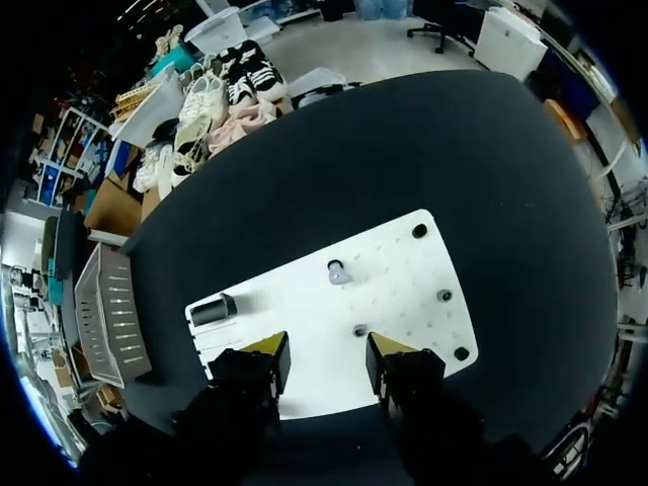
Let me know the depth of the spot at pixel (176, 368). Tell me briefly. The z-distance from the camera to the spot at pixel (176, 368) is 0.226 m.
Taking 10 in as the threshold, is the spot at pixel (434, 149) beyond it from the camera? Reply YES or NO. NO
